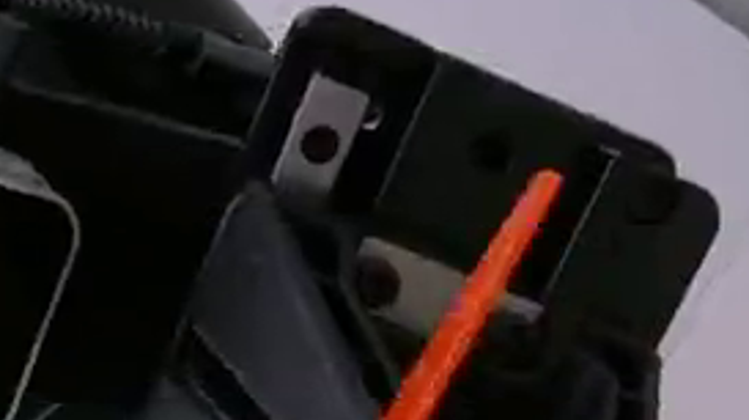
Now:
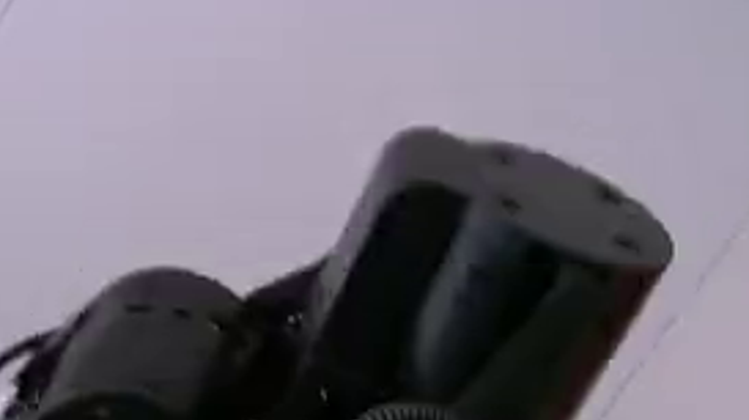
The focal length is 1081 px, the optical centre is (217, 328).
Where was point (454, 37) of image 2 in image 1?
hidden
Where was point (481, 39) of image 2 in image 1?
hidden
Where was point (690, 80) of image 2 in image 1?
[658, 120]
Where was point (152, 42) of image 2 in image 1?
hidden
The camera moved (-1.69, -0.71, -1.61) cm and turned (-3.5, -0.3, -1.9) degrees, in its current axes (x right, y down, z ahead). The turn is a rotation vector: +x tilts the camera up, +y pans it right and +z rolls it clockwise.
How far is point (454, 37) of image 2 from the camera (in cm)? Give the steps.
Same point in image 1: hidden, so can't triangulate
Estimated depth ≈ 85.9 cm
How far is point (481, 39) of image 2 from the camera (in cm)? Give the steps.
Same point in image 1: hidden, so can't triangulate
Estimated depth ≈ 86.1 cm
